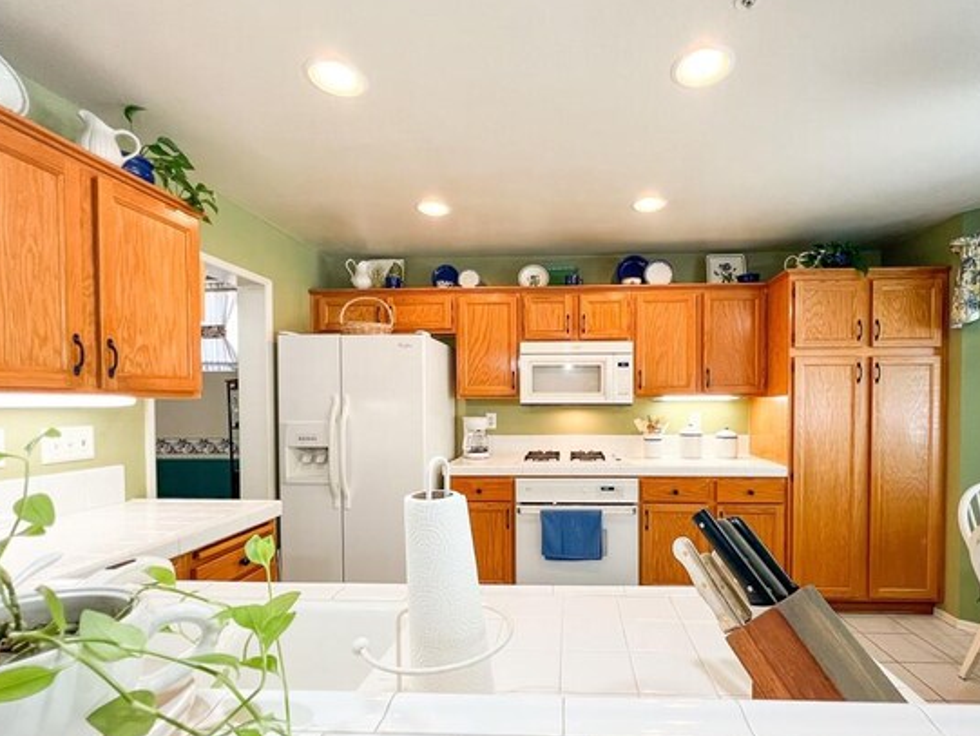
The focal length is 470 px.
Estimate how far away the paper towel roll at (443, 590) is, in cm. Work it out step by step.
Opposite edges: (443, 489), (450, 692)
Physical size ≈ 29.2 cm
Size in the image = sqrt((450 - 443)^2 + (692 - 489)^2) = 203 px
Distance = focal length * physical size / size in the image = 470 * 29.2 / 203 = 67.6 cm
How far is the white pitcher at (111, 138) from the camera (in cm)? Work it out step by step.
Opposite edges: (78, 114), (142, 145)
Physical size ≈ 22.6 cm
Size in the image = sqrt((142 - 78)^2 + (145 - 114)^2) = 71 px
Distance = focal length * physical size / size in the image = 470 * 22.6 / 71 = 149.6 cm
